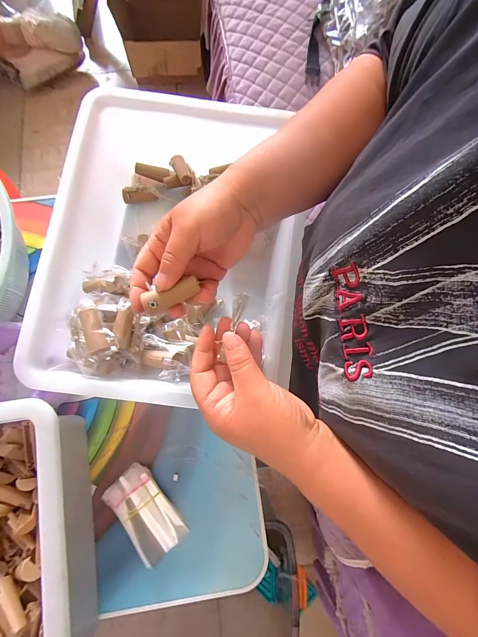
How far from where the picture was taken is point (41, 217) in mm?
447

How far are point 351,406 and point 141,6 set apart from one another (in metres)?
1.499

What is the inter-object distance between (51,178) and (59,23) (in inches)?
19.23

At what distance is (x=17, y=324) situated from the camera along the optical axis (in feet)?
1.067

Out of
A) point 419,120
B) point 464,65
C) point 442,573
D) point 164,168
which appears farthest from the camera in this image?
point 164,168

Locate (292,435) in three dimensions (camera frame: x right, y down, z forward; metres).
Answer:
(0.039, 0.086, 0.204)

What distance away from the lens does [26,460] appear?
0.301 metres

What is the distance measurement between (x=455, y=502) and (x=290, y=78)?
0.715 meters

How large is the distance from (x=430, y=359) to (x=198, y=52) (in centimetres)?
122.1

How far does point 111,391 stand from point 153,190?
0.980ft

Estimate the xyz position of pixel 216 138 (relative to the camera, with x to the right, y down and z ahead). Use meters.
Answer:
(-0.031, -0.252, 0.387)

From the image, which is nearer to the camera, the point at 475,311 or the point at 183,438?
the point at 475,311

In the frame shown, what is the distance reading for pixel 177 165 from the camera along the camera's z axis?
41.7 centimetres

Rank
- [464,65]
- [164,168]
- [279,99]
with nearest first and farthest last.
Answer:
[464,65] < [164,168] < [279,99]

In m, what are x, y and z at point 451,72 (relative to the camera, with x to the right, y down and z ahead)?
(0.118, -0.137, 0.153)

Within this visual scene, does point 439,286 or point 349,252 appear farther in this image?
point 349,252

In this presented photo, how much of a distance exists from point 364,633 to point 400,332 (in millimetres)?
583

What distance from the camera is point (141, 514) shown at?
0.354 metres

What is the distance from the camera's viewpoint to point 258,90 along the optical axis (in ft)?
1.875

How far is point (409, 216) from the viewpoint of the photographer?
0.532ft

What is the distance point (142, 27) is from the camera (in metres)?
1.091

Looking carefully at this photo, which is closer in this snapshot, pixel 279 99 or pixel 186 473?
pixel 186 473

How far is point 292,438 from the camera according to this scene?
0.204m
